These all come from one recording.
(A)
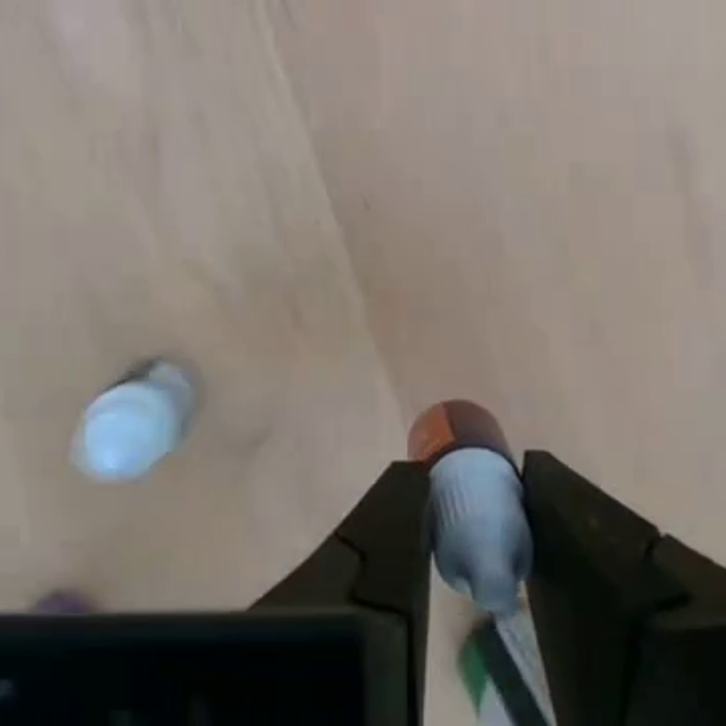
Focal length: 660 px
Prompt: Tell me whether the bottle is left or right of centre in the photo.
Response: right

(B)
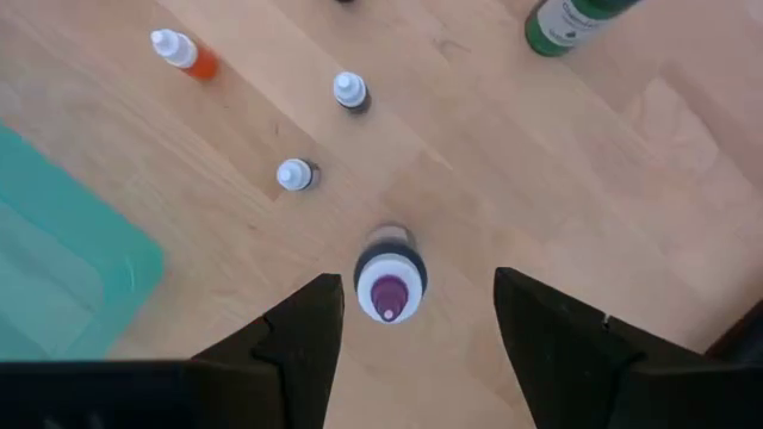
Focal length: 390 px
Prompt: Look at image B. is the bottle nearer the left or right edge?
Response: left

